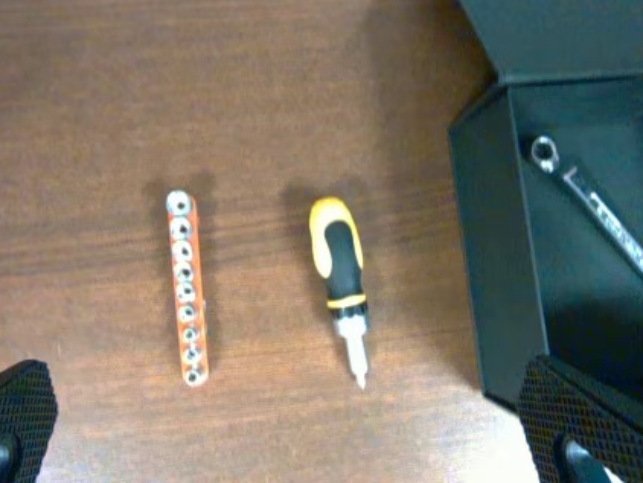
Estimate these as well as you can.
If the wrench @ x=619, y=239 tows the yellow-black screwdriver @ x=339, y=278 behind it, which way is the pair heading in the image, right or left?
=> right
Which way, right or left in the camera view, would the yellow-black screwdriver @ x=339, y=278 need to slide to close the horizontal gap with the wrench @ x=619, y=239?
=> right
